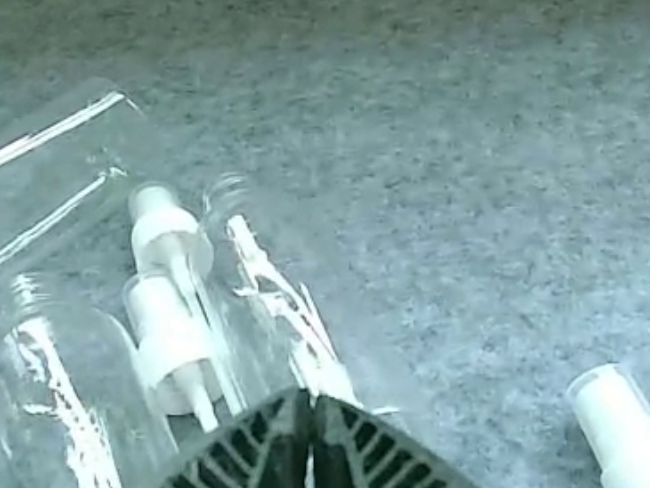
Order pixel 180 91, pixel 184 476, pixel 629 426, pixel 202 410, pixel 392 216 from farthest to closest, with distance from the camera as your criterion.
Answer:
pixel 180 91 > pixel 392 216 > pixel 202 410 > pixel 629 426 > pixel 184 476

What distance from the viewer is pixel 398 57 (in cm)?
33.9

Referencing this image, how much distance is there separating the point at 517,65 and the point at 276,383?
0.178 metres

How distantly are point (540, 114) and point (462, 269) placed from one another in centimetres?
8.7

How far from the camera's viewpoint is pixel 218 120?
319 mm

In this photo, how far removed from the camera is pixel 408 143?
0.301 m

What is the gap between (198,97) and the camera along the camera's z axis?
1.084 feet

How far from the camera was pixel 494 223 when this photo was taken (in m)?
0.269

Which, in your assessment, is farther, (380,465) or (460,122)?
(460,122)

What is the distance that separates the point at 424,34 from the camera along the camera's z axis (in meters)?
0.349

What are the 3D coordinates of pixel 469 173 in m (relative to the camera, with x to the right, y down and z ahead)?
(0.052, -0.025, 0.287)

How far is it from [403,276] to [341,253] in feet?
0.075

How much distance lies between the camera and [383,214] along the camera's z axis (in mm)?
276

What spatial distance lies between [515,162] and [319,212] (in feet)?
0.243

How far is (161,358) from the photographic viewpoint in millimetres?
216

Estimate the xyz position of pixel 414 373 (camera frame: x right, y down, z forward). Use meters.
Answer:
(0.026, 0.037, 0.230)

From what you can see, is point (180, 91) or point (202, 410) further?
point (180, 91)

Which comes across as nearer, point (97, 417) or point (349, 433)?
point (349, 433)

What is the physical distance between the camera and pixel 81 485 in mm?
214

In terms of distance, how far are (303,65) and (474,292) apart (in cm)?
14.1

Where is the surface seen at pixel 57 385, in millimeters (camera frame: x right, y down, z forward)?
(-77, 41, 236)

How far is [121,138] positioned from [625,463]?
0.218 meters

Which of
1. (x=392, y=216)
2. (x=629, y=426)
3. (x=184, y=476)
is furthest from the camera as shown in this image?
(x=392, y=216)
